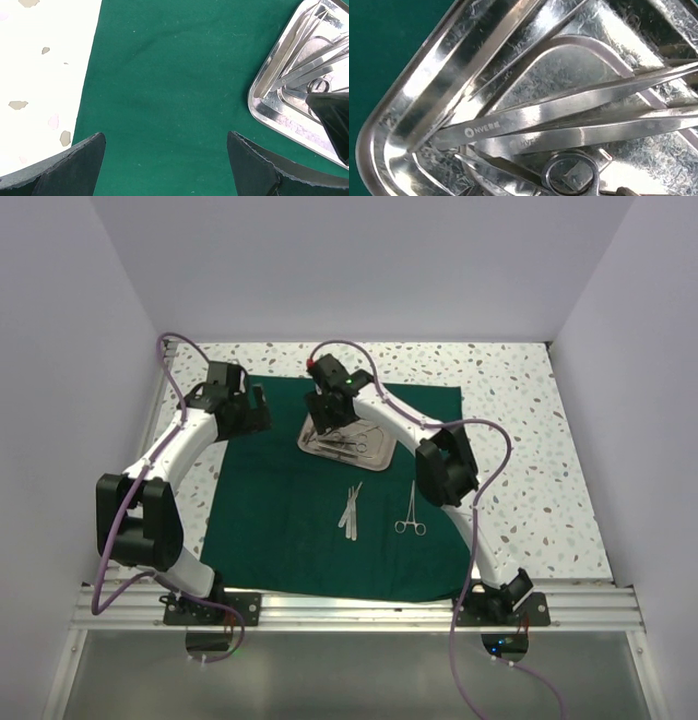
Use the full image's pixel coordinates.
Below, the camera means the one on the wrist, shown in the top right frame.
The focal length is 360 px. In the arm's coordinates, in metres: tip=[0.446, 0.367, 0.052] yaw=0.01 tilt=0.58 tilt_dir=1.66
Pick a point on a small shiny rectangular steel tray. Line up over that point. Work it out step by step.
Small shiny rectangular steel tray: at (381, 146)
Where the gripper would land: (551, 174)
Gap right in the picture ≈ -0.082 m
Gap up in the picture ≈ 0.014 m
Picture right, in the arm's axes = (cos(yaw), sin(yaw)) = (cos(0.01), sin(0.01)) = (1.000, 0.010)
Picture up, in the arm's axes = (-sin(yaw), cos(yaw)) = (-0.010, 1.000)
Move = gap right · picture right + gap up · picture up = -0.082 · (1.000, 0.010) + 0.014 · (-0.010, 1.000) = (-0.082, 0.013) m
Goal = tip + move = (0.446, 0.367) + (-0.082, 0.013) = (0.364, 0.380) m
Length of the move = √((-0.082)² + 0.013²) = 0.083 m
Already lined up (within 0.02 m)? 0.083 ≥ 0.02, so no
